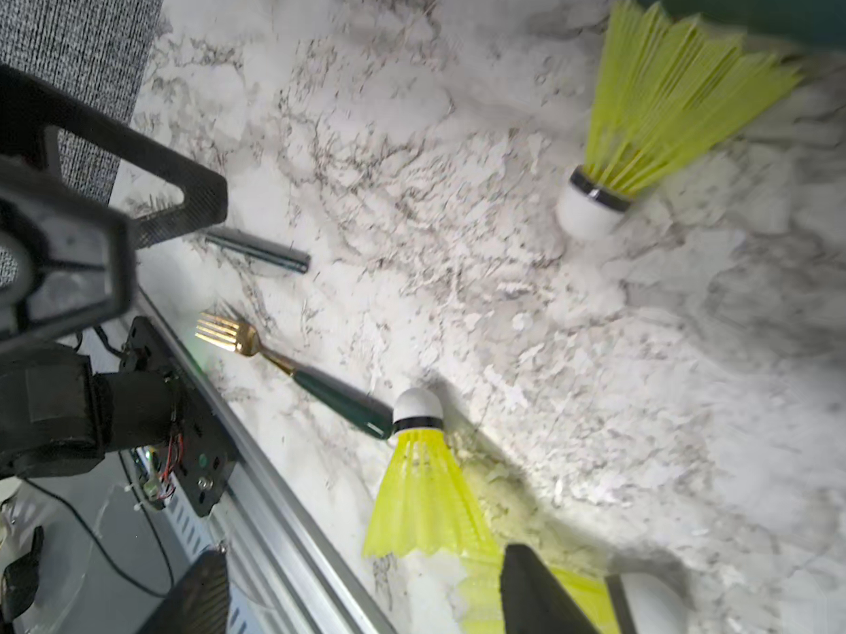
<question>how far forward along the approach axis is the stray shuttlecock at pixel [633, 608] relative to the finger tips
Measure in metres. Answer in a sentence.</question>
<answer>The approach-axis offset between the TCP and the stray shuttlecock at pixel [633, 608] is 0.047 meters.</answer>
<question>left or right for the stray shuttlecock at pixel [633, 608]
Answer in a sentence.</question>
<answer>Aligning the TCP with the stray shuttlecock at pixel [633, 608] requires a shift to the right.</answer>
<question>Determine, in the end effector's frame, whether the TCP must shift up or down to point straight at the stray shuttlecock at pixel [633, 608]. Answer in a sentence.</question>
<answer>In the gripper's frame, the vertical direction toward the stray shuttlecock at pixel [633, 608] is down.</answer>
